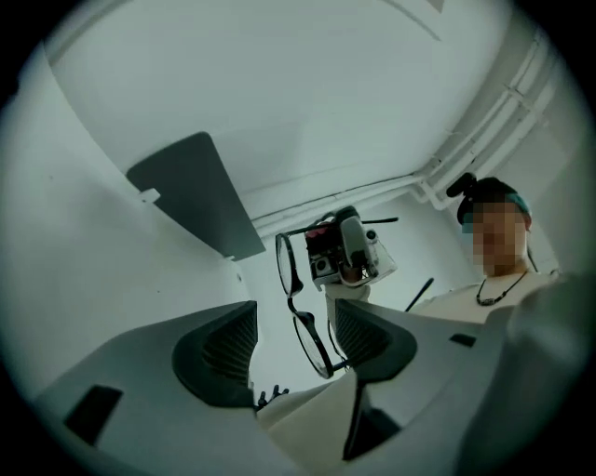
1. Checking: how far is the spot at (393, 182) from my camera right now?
About 43 inches.
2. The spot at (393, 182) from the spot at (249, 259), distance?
About 56 inches.
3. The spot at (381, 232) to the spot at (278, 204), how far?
About 41 inches.
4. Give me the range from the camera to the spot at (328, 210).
About 36 inches.
